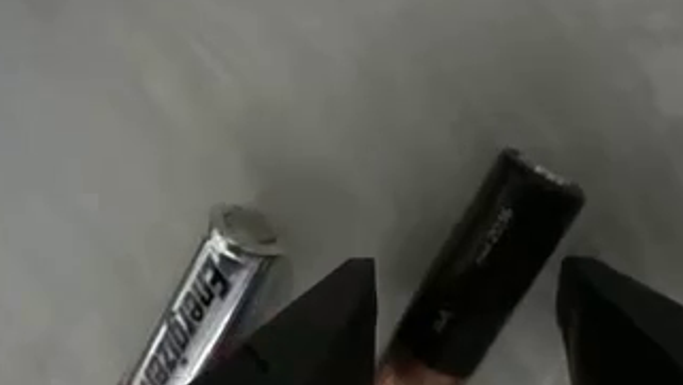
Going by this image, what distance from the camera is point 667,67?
9.2cm

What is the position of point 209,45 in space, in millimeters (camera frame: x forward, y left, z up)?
(108, 20, 23)

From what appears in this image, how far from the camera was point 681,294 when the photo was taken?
0.10 meters

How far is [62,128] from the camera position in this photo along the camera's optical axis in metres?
0.12

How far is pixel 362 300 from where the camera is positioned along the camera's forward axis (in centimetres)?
9.0

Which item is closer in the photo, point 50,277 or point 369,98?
point 369,98

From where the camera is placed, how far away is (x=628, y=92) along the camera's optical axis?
0.307 feet

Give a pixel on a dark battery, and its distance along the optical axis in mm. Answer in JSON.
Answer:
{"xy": [486, 260], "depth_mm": 91}

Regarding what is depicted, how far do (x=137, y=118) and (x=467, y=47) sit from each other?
5.4 cm

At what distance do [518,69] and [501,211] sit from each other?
22 mm

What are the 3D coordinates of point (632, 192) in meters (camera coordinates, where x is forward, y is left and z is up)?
(0.097, -0.042, 0.000)

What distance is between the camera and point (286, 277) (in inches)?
4.44

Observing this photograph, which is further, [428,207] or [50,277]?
[50,277]

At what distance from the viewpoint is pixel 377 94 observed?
0.10 meters

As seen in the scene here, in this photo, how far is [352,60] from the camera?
0.10 m

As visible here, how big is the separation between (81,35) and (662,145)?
91mm

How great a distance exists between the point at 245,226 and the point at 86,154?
3.2 cm

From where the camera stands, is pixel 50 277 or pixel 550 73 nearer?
pixel 550 73
